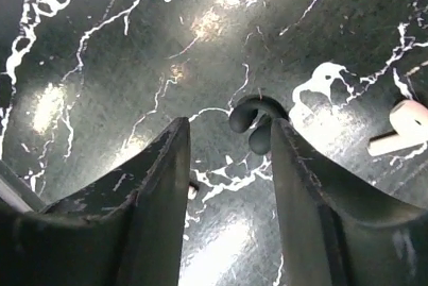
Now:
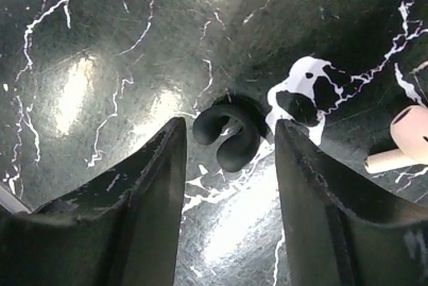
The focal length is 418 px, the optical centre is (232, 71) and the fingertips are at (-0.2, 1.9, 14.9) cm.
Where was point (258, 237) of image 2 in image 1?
[271, 221]
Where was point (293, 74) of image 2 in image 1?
[315, 76]
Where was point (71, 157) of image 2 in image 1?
[103, 153]
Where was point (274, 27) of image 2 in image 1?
[303, 38]
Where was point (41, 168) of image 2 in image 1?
[69, 164]
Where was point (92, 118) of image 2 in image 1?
[131, 115]
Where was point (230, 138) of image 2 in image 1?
[259, 128]
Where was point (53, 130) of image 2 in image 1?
[89, 127]
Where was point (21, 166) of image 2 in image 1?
[48, 162]
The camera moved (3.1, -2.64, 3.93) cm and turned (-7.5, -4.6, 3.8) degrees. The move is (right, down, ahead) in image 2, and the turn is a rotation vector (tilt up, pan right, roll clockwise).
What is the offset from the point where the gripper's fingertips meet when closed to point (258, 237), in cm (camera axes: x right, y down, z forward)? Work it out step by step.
Same point in image 1: (271, 221)
Lens distortion: small
With the camera's turn undone = (271, 221) rotated by (7.5, 4.6, -3.8) degrees = (311, 159)
Parallax in y = 159 - 237 = -78 px
Pixels from centre = 159 - 71 = 88 px
Depth = (focal length × move down - pixels from centre × move ahead) / parallax = (418 × (-2.64) - 88 × 3.93) / (-78) = (-1103.52 - 345.84) / (-78) = -1449.36 / (-78) = 18.6 cm
Right of the camera = (x - centre x) × depth / focal length = (258 - 232) × 18.6 / 418 = 1.2 cm
Down from the camera = (y - centre y) × depth / focal length = (237 - 71) × 18.6 / 418 = 7.4 cm
From the fingertips = (right, down, depth) - fingertips = (1.2, 7.4, 18.6) - (-0.2, 1.9, 14.9) = (1.4, 5.5, 3.7) cm
Is that point where the fingertips would close? no
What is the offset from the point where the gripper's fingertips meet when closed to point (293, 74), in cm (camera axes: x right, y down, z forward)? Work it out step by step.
Same point in image 1: (315, 76)
Lens distortion: small
With the camera's turn undone = (315, 76) rotated by (7.5, 4.6, -3.8) degrees = (350, 14)
Parallax in y = 14 - 74 = -60 px
Pixels from centre = 14 - 71 = -57 px
Depth = (focal length × move down - pixels from centre × move ahead) / parallax = (418 × (-2.64) - (-57) × 3.93) / (-60) = (-1103.52 - (-224.01)) / (-60) = -879.51 / (-60) = 14.7 cm
Right of the camera = (x - centre x) × depth / focal length = (293 - 232) × 14.7 / 418 = 2.1 cm
Down from the camera = (y - centre y) × depth / focal length = (74 - 71) × 14.7 / 418 = 0.1 cm
From the fingertips = (right, down, depth) - fingertips = (2.1, 0.1, 14.7) - (-0.2, 1.9, 14.9) = (2.3, -1.8, -0.2) cm
Is that point where the fingertips would close? maybe
